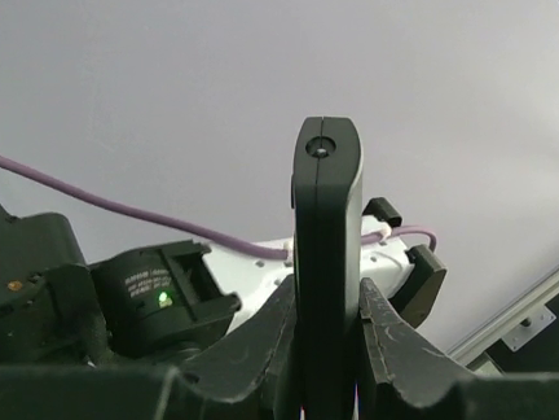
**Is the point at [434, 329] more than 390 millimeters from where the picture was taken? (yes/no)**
Yes.

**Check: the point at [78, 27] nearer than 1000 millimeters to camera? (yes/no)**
Yes.

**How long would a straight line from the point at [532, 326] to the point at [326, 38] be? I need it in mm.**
703

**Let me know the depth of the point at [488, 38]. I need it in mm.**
841

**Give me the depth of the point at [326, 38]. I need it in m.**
0.843

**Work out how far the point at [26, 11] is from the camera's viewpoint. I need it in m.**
0.840

